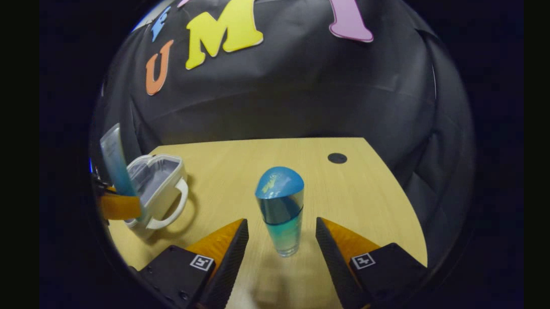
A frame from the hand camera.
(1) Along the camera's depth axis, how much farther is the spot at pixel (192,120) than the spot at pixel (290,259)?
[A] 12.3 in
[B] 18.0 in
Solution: [B] 18.0 in
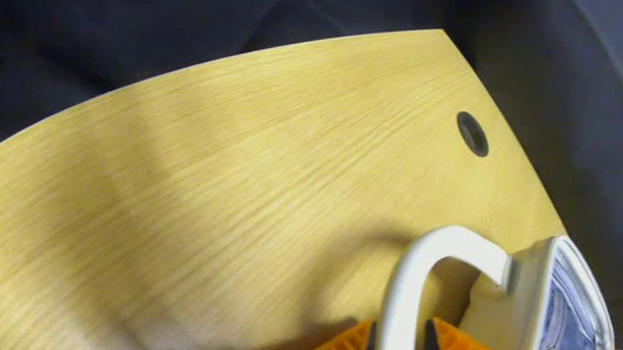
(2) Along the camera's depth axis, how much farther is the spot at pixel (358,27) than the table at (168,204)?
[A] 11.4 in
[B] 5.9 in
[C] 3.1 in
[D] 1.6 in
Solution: [A] 11.4 in
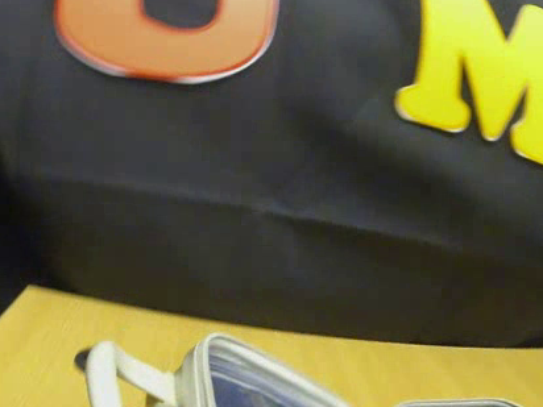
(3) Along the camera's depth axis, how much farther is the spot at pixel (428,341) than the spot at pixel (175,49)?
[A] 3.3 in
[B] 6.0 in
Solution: [B] 6.0 in
